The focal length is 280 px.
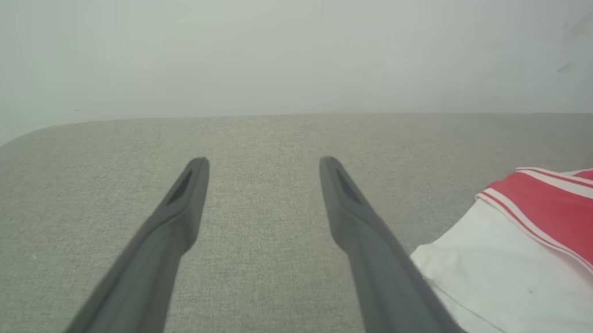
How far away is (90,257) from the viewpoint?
20.5 cm

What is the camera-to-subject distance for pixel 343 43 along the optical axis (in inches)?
22.11

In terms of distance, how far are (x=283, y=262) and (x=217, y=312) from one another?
0.184 ft

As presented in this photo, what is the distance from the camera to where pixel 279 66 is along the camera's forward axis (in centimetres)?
57.1

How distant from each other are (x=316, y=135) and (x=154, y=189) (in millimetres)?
206

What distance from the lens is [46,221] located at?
0.756 feet

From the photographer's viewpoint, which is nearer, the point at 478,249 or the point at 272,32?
the point at 478,249

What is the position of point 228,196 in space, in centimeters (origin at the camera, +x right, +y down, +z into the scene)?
(-6.4, 2.9, 26.3)

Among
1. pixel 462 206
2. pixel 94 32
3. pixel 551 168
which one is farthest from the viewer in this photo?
pixel 94 32

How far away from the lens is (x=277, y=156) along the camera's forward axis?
32.3cm

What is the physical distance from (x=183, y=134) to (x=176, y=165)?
0.249 feet

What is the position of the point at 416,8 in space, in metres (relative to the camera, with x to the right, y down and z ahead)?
(0.233, -0.308, 0.541)

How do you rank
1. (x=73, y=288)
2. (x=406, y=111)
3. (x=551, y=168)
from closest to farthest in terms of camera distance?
(x=73, y=288) → (x=551, y=168) → (x=406, y=111)

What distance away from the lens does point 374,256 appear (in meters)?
0.070

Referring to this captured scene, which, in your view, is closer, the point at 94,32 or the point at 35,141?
the point at 35,141

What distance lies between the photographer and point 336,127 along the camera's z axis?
392mm

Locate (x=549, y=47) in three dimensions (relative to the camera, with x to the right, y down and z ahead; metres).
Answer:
(0.569, -0.266, 0.628)

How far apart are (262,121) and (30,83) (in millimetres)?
528

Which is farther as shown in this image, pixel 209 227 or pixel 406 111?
pixel 406 111

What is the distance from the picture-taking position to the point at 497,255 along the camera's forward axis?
0.751 feet

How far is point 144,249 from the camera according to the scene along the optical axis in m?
0.066

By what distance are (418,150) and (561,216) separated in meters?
0.141

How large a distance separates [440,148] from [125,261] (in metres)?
0.363
